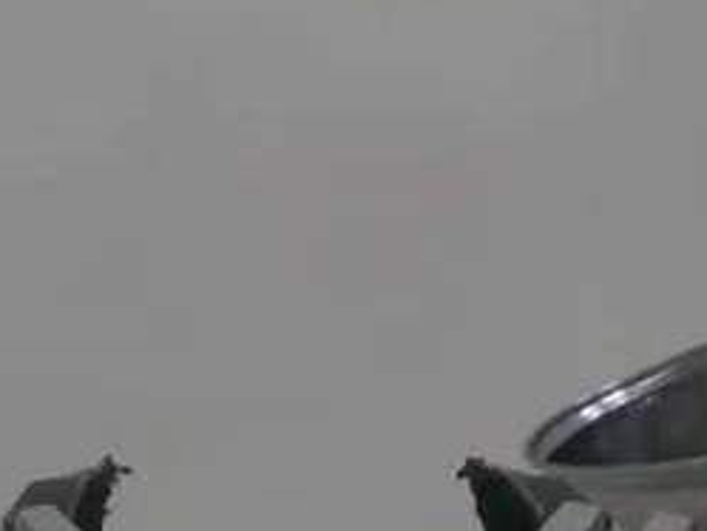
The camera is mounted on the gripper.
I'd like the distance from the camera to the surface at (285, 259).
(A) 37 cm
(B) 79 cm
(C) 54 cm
C
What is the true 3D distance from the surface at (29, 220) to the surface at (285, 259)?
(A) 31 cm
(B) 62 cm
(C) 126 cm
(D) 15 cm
D
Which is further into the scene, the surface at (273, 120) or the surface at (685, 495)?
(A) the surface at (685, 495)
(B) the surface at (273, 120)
B
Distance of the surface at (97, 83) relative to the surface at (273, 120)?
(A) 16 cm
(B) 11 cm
B
